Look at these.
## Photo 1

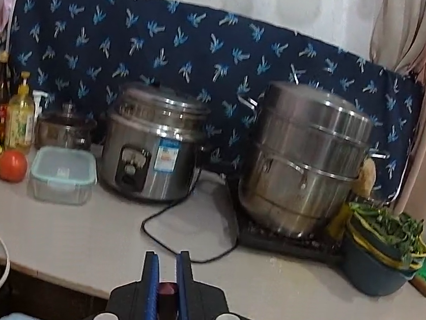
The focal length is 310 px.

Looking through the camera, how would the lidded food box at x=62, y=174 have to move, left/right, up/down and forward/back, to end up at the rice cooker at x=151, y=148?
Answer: right: 189 mm; up: 55 mm; forward: 39 mm
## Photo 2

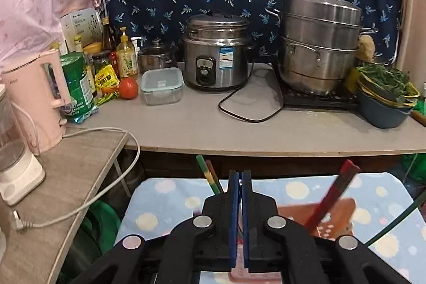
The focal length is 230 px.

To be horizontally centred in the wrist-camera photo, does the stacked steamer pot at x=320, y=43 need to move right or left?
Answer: left
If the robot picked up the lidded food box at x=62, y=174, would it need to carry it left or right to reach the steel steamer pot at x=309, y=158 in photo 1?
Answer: right
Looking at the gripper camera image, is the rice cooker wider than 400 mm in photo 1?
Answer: no
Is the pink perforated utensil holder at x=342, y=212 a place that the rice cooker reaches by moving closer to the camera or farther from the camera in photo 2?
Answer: closer
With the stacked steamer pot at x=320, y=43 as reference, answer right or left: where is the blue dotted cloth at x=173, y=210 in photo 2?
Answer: left
